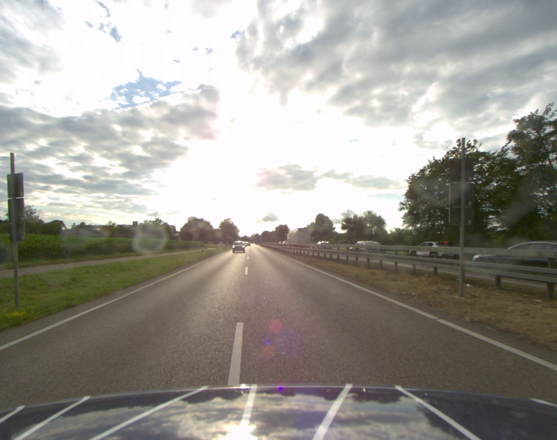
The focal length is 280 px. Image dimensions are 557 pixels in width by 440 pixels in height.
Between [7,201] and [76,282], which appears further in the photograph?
[76,282]

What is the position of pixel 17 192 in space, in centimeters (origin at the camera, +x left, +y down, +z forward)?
(642, -67, 640)

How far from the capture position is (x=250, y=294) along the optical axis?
28.1ft

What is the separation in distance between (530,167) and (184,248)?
1975 inches

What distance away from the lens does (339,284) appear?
10.2 metres

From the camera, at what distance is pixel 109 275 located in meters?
14.5

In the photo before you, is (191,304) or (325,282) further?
(325,282)

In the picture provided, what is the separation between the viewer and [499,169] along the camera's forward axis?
84.4 ft

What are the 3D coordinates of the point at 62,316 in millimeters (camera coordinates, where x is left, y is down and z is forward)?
(5132, 2266, 5996)

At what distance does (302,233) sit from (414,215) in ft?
80.3

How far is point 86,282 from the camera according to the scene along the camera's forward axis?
12235mm

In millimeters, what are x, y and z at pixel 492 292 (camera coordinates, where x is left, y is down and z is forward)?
(-6101, 2139, 8470)

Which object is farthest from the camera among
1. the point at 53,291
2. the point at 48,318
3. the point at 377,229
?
the point at 377,229

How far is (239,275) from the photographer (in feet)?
43.1

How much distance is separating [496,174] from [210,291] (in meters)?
24.2

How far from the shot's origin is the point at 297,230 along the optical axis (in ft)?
175

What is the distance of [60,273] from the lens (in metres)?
12.5

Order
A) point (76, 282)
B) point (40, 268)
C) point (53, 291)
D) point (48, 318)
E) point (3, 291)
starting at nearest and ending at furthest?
point (48, 318) → point (3, 291) → point (53, 291) → point (76, 282) → point (40, 268)

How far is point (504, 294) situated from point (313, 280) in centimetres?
572

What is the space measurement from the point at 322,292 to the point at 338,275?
427cm

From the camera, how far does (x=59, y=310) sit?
6.37 m

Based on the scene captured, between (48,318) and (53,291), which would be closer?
(48,318)

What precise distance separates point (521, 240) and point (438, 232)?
8.12m
